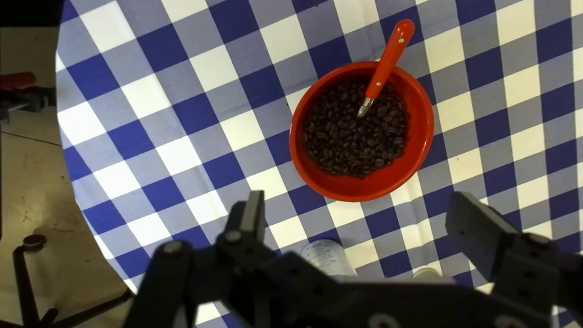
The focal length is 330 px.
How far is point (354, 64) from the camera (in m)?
0.349
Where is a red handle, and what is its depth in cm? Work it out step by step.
Pixel: (399, 39)
Endpoints: (370, 98), (409, 19)
Apparent size = sqrt((409 - 370)^2 + (98 - 19)^2) = 88 px
Actual size ≈ 8.7 cm
Distance = focal length * actual size / apparent size = 330 * 8.7 / 88 = 32.6 cm
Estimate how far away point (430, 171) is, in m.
0.471
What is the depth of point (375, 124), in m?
0.414
